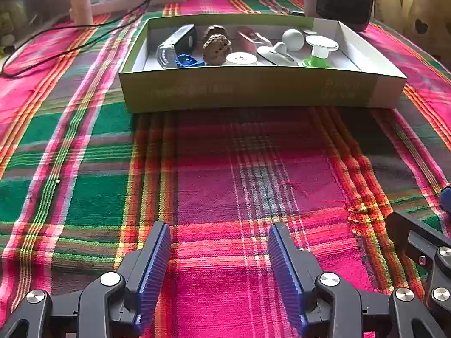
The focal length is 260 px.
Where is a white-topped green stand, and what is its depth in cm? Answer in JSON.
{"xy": [319, 52], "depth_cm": 22.8}
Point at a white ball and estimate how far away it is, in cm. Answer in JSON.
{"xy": [292, 39], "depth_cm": 26.3}
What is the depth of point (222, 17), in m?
0.272
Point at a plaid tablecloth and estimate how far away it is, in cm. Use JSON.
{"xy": [49, 172], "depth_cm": 15.6}
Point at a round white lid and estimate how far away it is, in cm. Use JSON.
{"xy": [241, 58], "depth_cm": 21.6}
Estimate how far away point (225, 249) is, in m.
0.123
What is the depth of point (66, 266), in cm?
11.2
